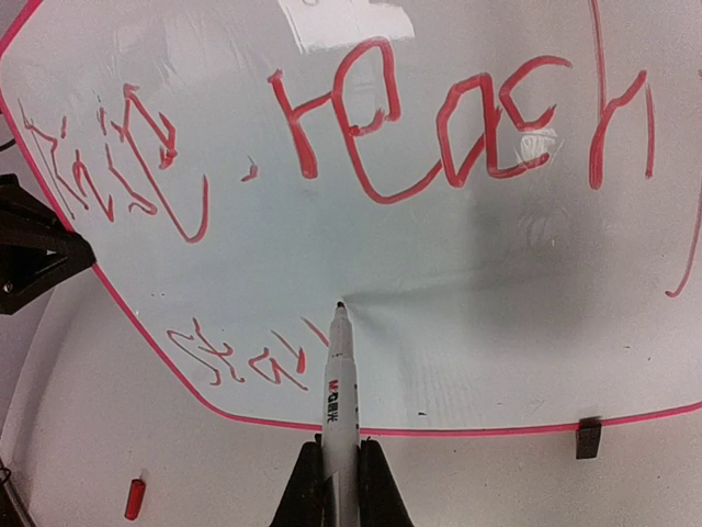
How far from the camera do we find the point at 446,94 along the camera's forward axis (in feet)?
0.30

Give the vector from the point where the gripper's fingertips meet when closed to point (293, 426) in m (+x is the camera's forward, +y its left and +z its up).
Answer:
(0.146, 0.036, -0.059)

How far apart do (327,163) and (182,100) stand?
0.180 ft

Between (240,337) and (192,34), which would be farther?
(240,337)

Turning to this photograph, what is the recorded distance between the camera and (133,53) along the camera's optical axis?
104 millimetres

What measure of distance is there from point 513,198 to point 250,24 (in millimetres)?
93

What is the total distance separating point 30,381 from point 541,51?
0.69 meters

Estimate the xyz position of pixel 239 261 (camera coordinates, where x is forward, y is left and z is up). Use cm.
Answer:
(15.2, 4.3, 0.1)

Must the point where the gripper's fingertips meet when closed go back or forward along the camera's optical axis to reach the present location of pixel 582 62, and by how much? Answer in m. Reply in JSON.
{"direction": "back", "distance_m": 0.019}

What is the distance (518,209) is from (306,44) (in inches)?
3.09

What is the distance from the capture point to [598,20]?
0.218 feet

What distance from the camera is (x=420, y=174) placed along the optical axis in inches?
4.29

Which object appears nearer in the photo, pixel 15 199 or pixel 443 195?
pixel 443 195

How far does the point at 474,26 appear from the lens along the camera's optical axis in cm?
7.9

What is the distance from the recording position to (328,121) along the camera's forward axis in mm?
106

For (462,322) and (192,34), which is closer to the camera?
(192,34)

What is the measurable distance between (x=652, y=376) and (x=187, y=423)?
339 millimetres

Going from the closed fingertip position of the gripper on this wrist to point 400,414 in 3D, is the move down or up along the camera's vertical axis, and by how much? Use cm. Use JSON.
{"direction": "down", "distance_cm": 3.1}

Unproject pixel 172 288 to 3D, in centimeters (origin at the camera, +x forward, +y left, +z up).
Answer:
(17.6, 8.5, -1.2)

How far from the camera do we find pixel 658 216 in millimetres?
92

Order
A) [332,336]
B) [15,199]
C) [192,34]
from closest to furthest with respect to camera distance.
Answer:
1. [192,34]
2. [332,336]
3. [15,199]

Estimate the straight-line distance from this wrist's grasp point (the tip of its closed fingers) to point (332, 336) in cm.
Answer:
4.6

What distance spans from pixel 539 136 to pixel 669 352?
4.83 inches

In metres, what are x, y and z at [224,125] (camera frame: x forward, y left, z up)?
(0.115, 0.039, 0.046)

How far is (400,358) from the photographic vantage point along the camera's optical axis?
0.543ft

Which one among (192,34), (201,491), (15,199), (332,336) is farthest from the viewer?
(201,491)

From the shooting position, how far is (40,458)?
0.35 metres
